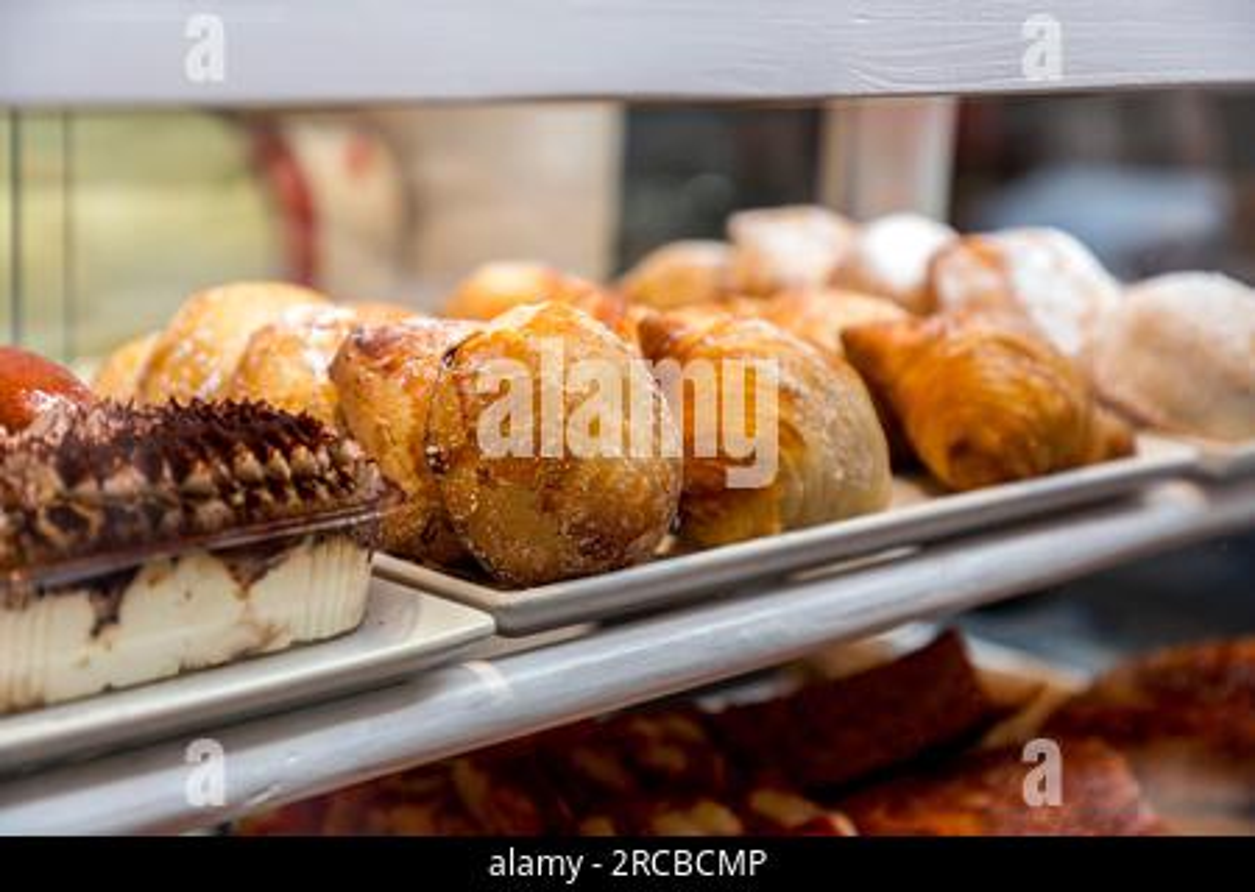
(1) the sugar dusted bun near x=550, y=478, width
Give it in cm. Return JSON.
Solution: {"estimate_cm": 8.5}
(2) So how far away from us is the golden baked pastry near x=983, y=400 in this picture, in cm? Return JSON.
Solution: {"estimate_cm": 92.1}
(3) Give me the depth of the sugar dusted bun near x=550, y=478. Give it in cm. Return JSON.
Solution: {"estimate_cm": 77.3}
